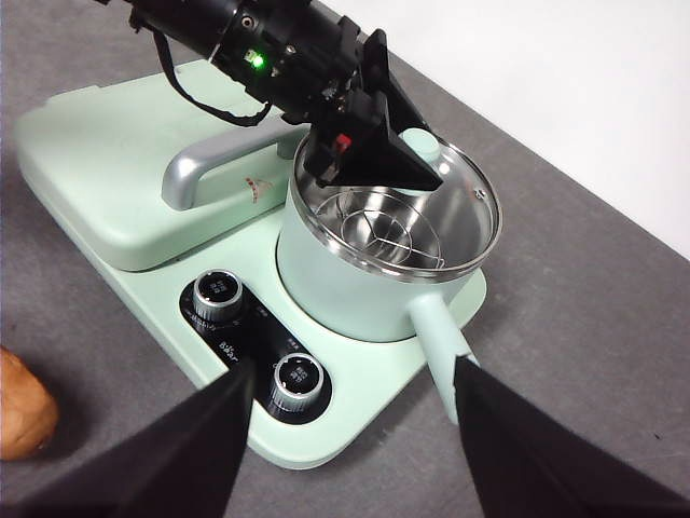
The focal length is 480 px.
**With x growing to the right, is centre_x minus the potato's x less than zero?**
no

**A person facing the same way as the camera: which side of the potato is the lid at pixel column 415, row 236 on for them, right or left?**
right

**With y growing downward, would a filter keeping objects whose y is greater than the y of the potato keep the lid?**
no

